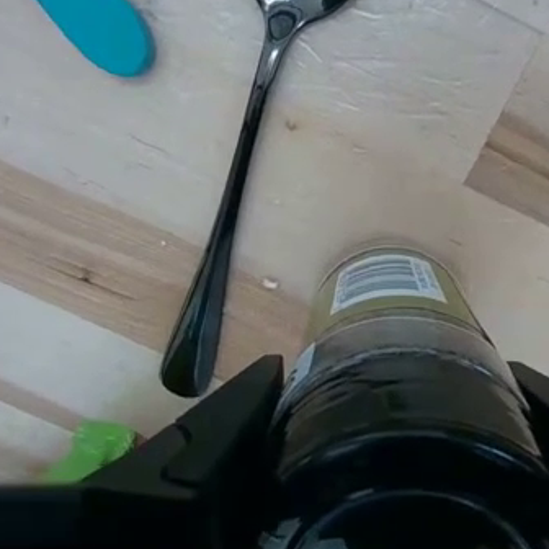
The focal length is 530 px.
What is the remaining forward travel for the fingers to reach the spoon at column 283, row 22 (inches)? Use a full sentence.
The approach-axis offset between the TCP and the spoon at column 283, row 22 is 2.3 inches.
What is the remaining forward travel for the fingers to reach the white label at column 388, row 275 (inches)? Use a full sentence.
The approach-axis offset between the TCP and the white label at column 388, row 275 is 0.7 inches.
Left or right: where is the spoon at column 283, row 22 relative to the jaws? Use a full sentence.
Relative to the gripper, the spoon at column 283, row 22 is on the left.
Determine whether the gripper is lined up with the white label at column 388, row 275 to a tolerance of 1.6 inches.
yes
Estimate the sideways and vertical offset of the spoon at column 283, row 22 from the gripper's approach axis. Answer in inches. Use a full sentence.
It's 1.0 inches left and 2.9 inches up in the gripper's frame.
